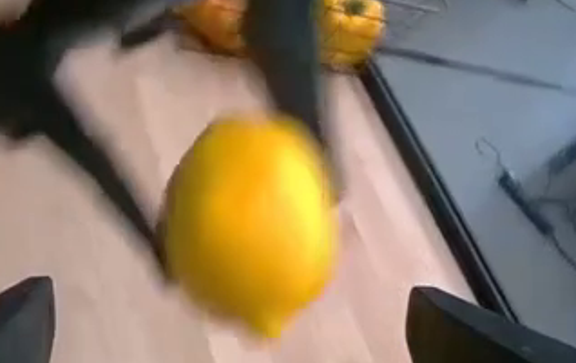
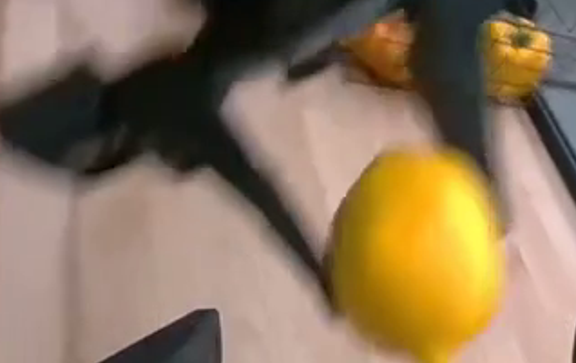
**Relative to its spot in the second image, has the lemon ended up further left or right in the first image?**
left

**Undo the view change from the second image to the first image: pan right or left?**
left

